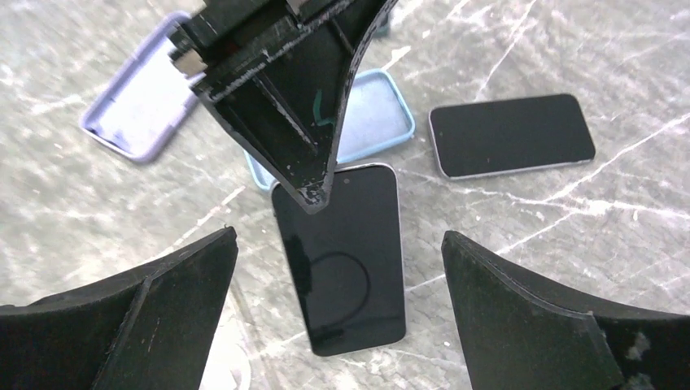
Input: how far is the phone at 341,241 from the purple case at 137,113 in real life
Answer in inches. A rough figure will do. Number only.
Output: 10
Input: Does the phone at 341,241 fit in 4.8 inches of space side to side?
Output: yes
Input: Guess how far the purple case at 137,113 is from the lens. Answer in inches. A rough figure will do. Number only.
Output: 13
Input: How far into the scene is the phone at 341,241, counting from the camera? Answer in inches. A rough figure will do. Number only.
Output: 8
